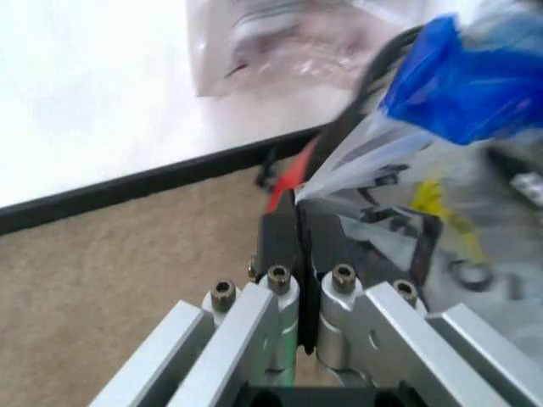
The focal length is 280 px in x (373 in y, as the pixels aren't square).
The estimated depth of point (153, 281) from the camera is 49.8 cm.
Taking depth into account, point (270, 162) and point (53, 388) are 47.4 cm apart.
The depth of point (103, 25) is 35.8 cm.
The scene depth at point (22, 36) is 34.3 cm.
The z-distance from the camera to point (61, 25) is 34.6 cm.
